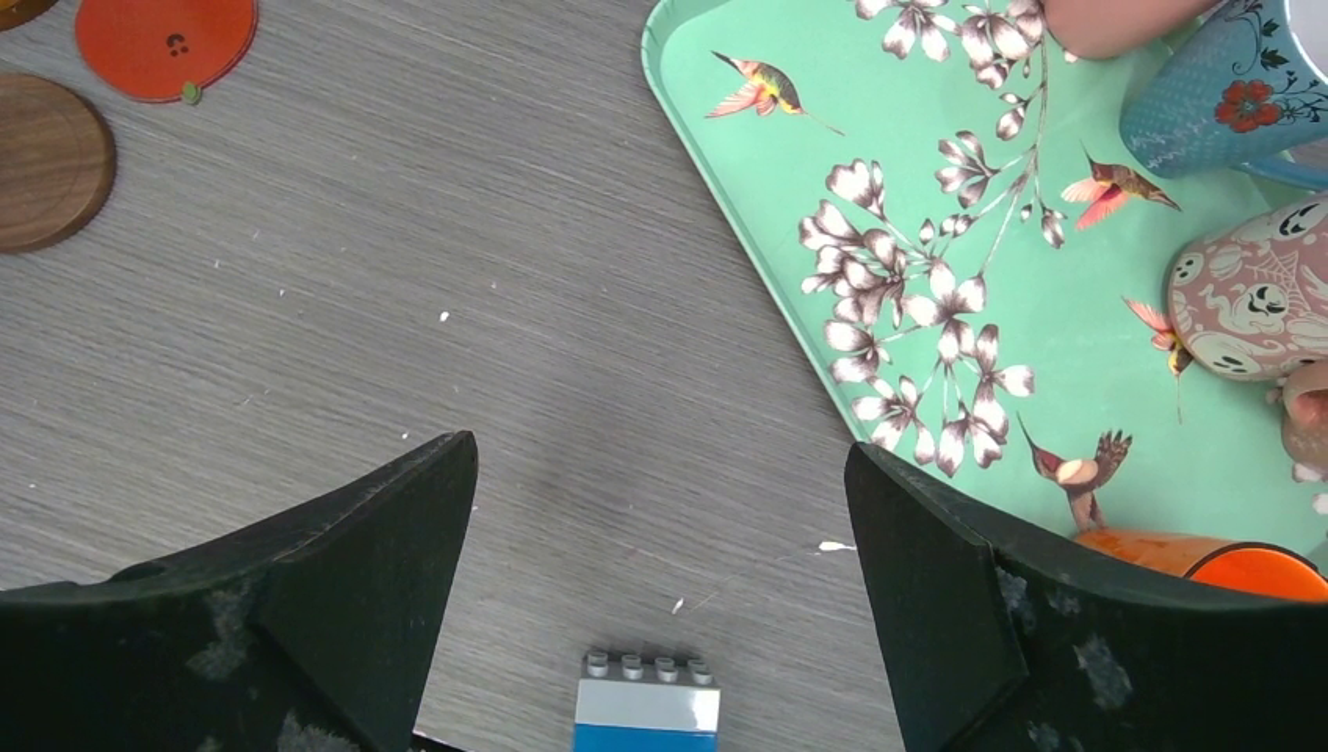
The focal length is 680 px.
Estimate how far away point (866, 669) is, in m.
0.341
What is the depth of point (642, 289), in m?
0.353
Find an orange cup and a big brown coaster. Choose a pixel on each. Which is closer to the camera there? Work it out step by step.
Orange cup: at (1252, 567), depth ≈ 27.7 cm
Big brown coaster: at (57, 141), depth ≈ 32.7 cm
Compare the depths: 27.7 < 32.7
Closer to the camera: orange cup
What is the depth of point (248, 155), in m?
0.341
